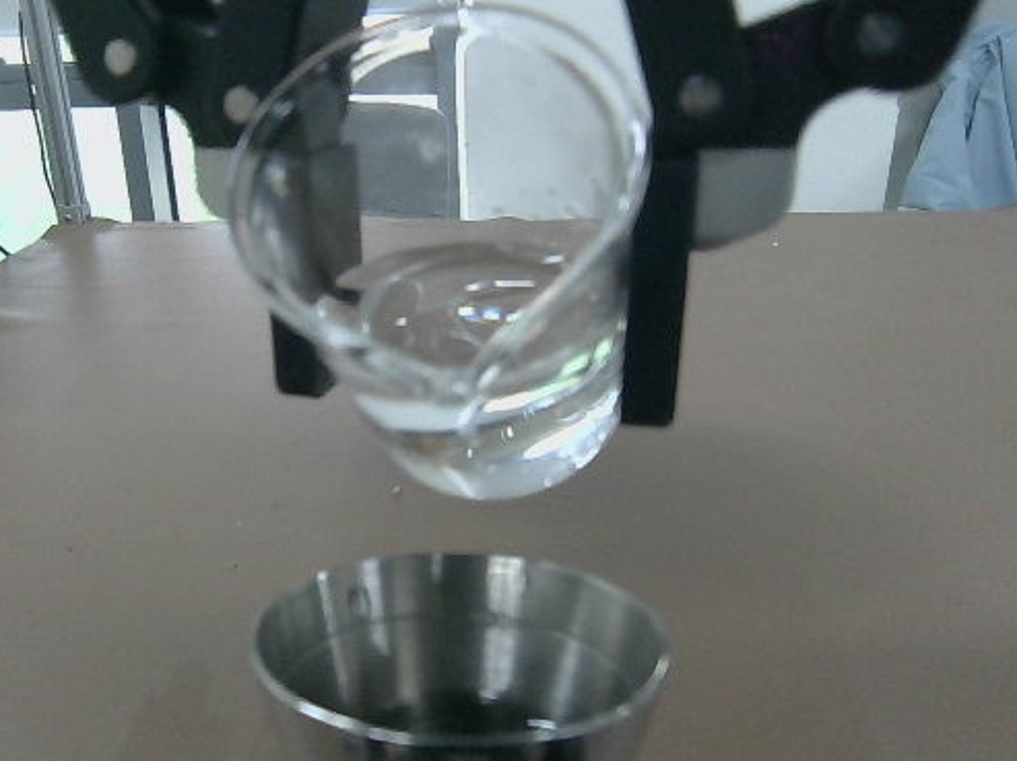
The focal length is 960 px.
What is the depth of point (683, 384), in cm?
68.1
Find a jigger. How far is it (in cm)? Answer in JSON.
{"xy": [463, 698], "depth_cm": 13.2}
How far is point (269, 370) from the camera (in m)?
0.746
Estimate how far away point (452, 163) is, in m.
0.138
